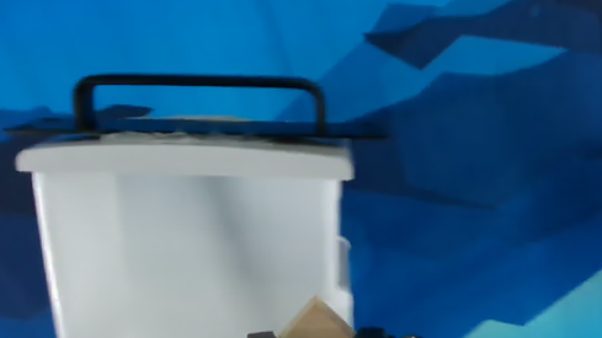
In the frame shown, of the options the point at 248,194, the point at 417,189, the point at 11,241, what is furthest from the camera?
the point at 11,241

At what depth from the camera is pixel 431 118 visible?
45.2cm

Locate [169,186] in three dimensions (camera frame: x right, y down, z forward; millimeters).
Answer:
(-87, 12, 371)

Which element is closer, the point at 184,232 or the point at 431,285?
the point at 184,232

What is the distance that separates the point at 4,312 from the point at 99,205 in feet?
0.86

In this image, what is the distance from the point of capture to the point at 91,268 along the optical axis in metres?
0.34

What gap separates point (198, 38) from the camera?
1.472 ft

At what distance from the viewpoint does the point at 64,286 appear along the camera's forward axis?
309 mm

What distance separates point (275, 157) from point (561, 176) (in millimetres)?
292

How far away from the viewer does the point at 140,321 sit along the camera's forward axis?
397 mm

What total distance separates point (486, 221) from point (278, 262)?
0.20 m

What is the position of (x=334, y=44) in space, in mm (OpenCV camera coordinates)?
(26, -98, 442)

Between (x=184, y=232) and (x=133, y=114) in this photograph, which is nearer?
(x=184, y=232)

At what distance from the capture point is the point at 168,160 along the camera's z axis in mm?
283

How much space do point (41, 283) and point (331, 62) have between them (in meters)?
0.33

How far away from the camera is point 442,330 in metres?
0.50

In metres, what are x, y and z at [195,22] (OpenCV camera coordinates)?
(-0.083, -0.114, 0.446)

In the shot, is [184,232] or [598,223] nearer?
[184,232]

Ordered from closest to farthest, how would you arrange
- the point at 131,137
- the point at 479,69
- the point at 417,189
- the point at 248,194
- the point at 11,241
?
the point at 131,137 → the point at 248,194 → the point at 479,69 → the point at 417,189 → the point at 11,241

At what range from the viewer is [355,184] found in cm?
47.2

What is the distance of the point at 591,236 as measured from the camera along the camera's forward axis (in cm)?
46.9

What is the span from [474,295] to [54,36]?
0.42 meters

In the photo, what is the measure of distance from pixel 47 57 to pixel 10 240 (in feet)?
0.56
